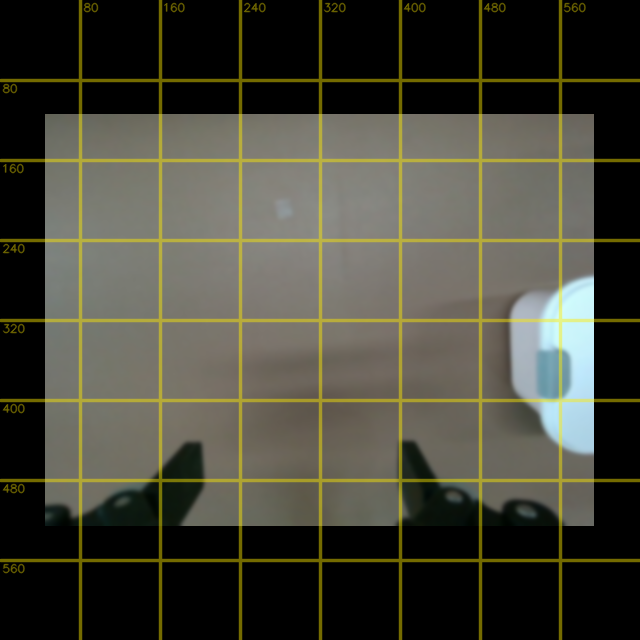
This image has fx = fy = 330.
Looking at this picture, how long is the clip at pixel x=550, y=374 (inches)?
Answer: 2.7 inches.
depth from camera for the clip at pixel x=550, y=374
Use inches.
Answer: 16.8 inches.
